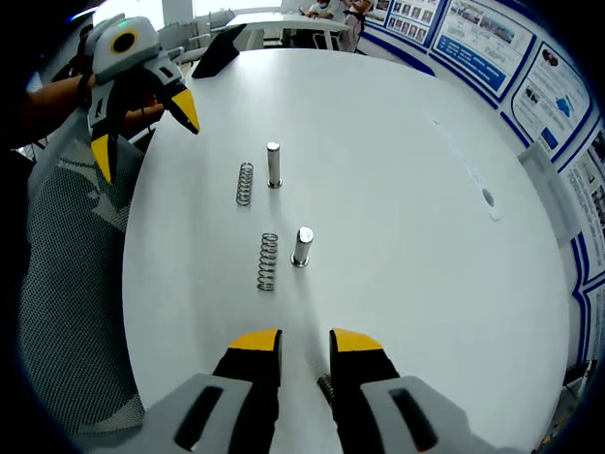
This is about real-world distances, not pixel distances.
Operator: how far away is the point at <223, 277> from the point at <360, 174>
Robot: Approximately 19.9 centimetres.
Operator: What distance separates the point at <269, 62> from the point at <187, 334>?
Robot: Approximately 61.6 centimetres.
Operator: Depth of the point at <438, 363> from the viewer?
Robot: Approximately 14.8 centimetres.
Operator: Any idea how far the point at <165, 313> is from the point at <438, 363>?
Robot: Approximately 29.0 centimetres.
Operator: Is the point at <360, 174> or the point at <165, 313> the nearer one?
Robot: The point at <165, 313>.
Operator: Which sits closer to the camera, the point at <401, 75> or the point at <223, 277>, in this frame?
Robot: The point at <223, 277>.
